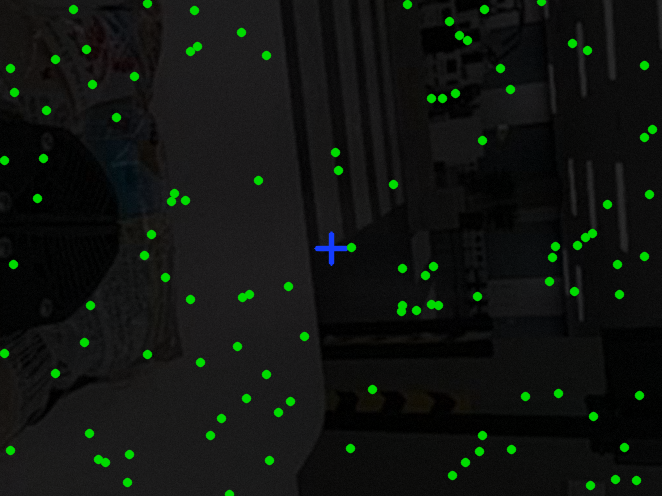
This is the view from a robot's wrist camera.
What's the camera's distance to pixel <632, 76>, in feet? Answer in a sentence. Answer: I'd estimate 23.1 ft.
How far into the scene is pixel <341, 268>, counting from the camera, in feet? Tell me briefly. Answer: 11.8 ft.
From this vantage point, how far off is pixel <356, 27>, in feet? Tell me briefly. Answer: Estimated at 14.9 ft.
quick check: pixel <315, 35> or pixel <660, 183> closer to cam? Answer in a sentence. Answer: Pixel <315, 35> is closer to the camera.
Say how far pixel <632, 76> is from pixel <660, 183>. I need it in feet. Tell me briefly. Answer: Roughly 5.3 ft.
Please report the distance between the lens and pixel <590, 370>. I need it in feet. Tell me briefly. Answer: Looks like 8.3 ft.
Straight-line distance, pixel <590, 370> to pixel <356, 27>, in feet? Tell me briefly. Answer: Roughly 10.5 ft in a straight line.
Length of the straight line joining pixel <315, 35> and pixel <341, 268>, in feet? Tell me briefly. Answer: Estimated: 4.7 ft.
